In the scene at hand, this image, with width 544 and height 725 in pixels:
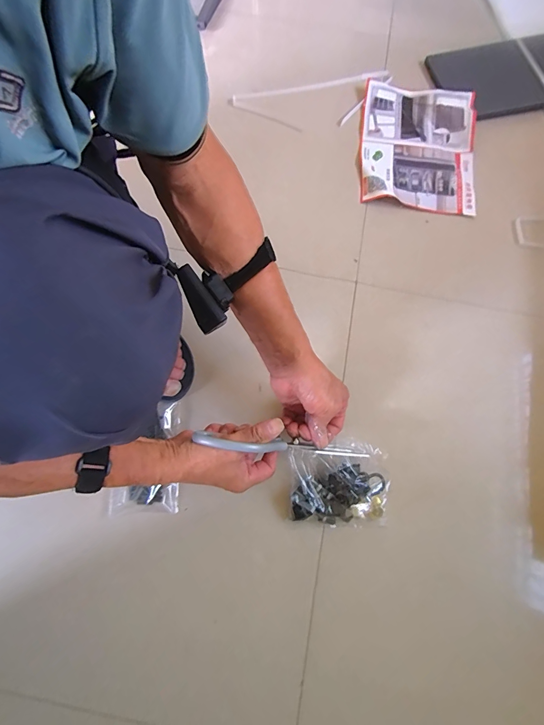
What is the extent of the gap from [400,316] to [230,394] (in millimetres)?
290

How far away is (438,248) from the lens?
23.65 inches

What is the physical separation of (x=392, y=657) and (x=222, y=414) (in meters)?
0.36

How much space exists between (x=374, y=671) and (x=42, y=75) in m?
0.61

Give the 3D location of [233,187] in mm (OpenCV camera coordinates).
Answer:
(-38, -171, 352)

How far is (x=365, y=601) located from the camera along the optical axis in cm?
44.8

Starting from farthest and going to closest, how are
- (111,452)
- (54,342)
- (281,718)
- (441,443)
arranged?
(441,443) > (281,718) > (111,452) > (54,342)

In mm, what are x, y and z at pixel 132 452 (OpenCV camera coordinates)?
(-135, 88, 350)

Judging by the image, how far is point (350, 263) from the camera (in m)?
0.59

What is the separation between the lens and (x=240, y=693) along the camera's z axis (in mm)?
405

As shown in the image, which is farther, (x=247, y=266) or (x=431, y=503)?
(x=431, y=503)

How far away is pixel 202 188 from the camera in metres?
0.34

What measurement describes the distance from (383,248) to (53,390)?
57.1 cm

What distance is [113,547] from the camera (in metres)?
0.45

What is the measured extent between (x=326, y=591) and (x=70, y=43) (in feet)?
1.80

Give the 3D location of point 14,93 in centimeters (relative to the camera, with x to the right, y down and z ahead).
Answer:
(-14.2, -14.8, 19.8)

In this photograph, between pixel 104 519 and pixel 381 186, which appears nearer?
pixel 104 519

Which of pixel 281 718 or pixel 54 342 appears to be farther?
pixel 281 718

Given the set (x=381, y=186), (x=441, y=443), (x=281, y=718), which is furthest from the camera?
(x=381, y=186)

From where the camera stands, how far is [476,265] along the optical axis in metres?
0.59

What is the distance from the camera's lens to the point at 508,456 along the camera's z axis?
501mm

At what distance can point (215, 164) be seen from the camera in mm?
337

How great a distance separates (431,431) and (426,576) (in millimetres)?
183
